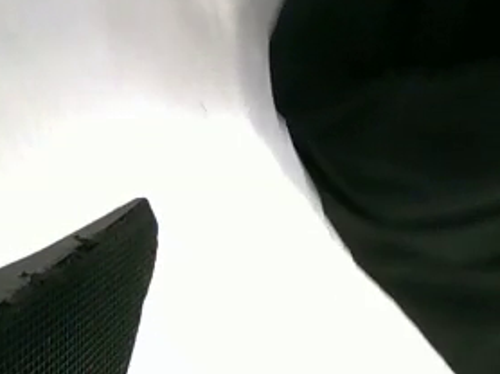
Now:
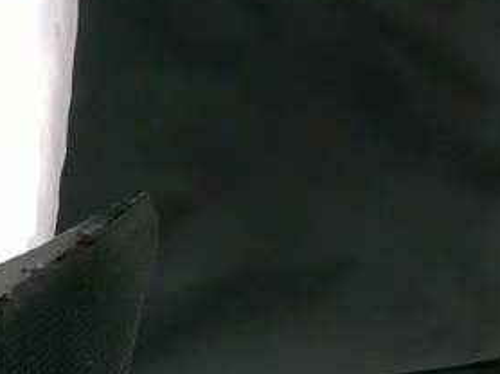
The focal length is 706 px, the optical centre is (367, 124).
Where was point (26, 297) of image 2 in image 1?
on the gripper
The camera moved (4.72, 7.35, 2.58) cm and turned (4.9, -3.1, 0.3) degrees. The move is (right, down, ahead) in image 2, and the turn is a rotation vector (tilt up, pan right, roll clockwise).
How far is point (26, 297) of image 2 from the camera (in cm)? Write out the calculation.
In image 1: it moves with the camera, so can't triangulate
Estimated depth ≈ 9.5 cm
